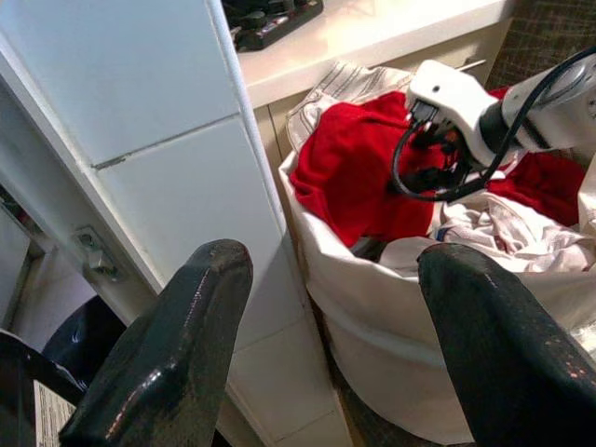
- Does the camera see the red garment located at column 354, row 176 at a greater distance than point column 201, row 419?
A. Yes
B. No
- A
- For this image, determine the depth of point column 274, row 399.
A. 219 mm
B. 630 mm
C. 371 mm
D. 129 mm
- B
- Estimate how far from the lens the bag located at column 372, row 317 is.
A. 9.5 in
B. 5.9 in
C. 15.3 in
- C
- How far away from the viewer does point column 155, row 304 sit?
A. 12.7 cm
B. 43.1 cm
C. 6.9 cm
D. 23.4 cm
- C
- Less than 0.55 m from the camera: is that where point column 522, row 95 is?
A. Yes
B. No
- A
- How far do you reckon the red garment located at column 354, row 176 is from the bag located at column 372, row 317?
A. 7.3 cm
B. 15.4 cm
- B
